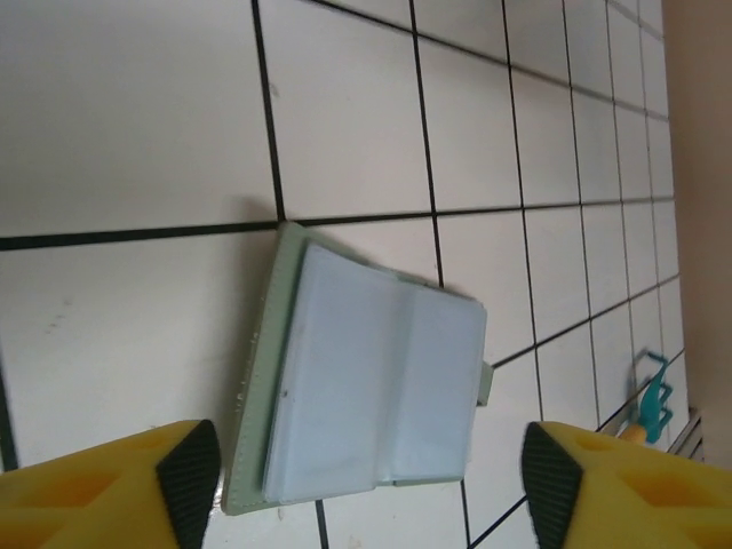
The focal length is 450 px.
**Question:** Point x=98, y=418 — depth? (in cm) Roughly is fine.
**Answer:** about 14 centimeters

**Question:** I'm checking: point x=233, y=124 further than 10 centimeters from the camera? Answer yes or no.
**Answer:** yes

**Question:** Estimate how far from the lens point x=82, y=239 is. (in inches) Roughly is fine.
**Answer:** about 6 inches

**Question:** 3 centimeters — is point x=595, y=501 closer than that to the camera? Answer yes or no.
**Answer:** no

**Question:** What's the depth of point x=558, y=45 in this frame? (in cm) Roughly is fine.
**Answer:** about 37 centimeters

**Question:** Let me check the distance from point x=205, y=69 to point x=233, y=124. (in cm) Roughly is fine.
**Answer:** about 2 centimeters

